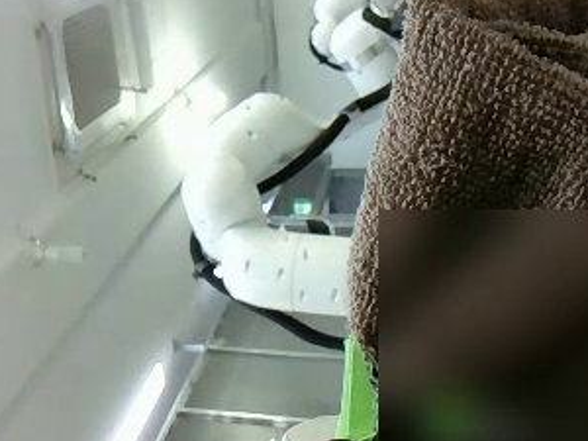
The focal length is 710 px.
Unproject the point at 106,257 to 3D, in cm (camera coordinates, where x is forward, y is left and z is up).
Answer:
(316.5, 84.5, -17.6)

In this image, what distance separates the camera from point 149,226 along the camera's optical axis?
3.597m

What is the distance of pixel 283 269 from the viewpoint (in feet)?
3.053

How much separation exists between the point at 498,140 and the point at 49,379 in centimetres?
285.5

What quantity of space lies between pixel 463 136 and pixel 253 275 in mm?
842

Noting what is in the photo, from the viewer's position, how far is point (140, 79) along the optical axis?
3.477 meters

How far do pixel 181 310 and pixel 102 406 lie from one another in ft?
3.085

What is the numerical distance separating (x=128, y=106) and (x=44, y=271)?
1044 millimetres

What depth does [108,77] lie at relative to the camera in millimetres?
3158

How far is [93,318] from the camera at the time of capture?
305.0 cm

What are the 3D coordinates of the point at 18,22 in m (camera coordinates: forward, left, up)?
(2.476, 1.033, 0.735)

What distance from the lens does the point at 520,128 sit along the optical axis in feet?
0.345

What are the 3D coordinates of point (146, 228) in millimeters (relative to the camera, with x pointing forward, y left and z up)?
(3565, 747, -45)

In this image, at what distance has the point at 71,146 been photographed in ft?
9.306

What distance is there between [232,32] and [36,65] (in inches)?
90.73

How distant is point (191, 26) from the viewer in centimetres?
409.6

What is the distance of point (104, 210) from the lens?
316.0 centimetres
